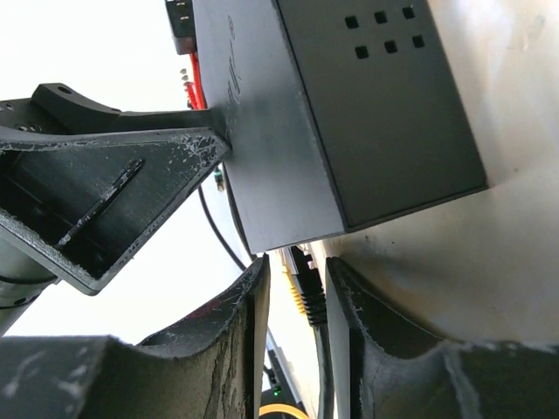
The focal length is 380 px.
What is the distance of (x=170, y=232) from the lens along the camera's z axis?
743 millimetres

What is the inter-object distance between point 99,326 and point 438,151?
81.5cm

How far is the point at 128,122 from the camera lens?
0.22 meters

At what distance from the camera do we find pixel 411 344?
0.07 m

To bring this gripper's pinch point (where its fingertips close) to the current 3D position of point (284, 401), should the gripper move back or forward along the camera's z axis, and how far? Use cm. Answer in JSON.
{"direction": "forward", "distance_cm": 33.5}

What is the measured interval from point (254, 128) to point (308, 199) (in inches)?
1.56

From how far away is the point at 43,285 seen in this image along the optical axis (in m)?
0.22

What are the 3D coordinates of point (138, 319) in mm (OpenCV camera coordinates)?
(-275, 217, 761)

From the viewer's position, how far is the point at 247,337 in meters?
0.08

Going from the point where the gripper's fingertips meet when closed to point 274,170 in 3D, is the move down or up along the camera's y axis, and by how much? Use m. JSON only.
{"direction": "up", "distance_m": 0.031}

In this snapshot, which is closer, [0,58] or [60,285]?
[0,58]

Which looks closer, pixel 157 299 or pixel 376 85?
pixel 376 85

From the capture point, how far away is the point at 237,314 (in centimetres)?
8.8

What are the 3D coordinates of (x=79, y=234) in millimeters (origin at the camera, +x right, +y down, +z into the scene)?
(-83, 10, 162)

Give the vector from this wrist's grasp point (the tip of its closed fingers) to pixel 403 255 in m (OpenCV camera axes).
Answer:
(0.023, -0.010, -0.059)

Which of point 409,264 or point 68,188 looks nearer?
point 409,264

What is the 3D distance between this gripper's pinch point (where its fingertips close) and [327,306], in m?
0.02

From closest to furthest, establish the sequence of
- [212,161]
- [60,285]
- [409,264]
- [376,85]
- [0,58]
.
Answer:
[376,85], [409,264], [212,161], [0,58], [60,285]

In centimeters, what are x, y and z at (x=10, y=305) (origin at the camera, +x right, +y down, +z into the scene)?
(-14.7, 5.3, 21.6)

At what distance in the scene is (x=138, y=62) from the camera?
674 millimetres

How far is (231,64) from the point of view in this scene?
0.346 ft

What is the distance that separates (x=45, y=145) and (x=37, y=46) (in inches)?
24.47

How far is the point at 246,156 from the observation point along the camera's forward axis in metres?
0.13

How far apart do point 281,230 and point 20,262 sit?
0.530 feet

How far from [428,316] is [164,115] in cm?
18.5

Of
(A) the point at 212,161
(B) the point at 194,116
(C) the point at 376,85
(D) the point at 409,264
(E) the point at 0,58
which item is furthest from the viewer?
(E) the point at 0,58

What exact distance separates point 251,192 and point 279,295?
8.66 inches
